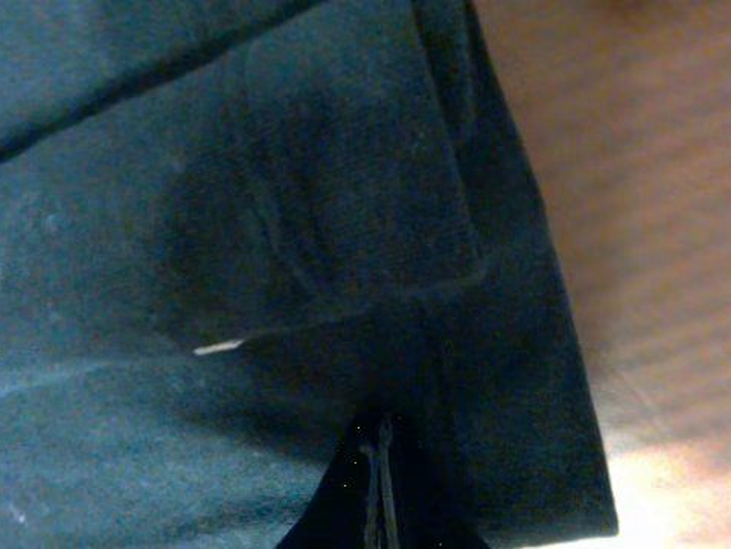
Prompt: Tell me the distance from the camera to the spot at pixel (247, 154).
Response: approximately 8.9 centimetres

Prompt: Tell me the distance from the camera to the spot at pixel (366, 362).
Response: approximately 9.6 centimetres

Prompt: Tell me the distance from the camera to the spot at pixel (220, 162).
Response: approximately 9.0 centimetres

